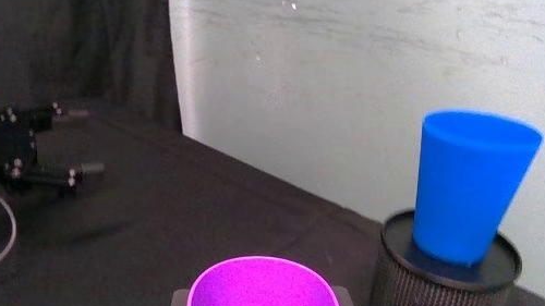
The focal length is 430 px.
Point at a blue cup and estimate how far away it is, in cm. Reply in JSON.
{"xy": [475, 158], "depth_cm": 22.6}
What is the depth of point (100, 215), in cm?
48.0
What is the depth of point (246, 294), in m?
0.17
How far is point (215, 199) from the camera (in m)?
0.52
